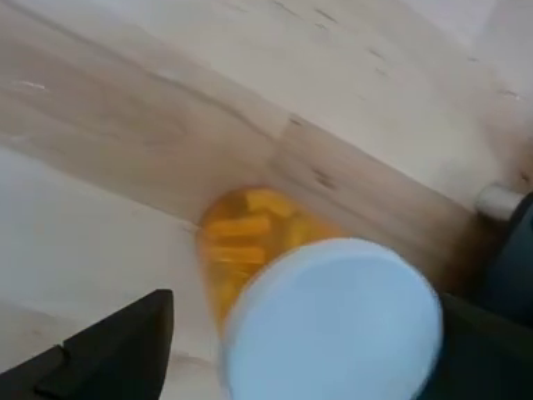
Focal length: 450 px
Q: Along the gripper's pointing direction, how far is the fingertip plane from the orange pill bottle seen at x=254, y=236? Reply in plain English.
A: Along the gripper's pointing direction, the orange pill bottle seen at x=254, y=236 lies ahead of the fingertips by 23 mm.
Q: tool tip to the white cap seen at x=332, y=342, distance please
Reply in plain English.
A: The distance from the fingertips to the white cap seen at x=332, y=342 is 23 mm.
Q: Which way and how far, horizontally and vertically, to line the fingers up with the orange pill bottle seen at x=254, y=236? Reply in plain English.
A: The lateral and vertical move bringing the gripper in line with the orange pill bottle seen at x=254, y=236 is 11 mm left and 10 mm up.
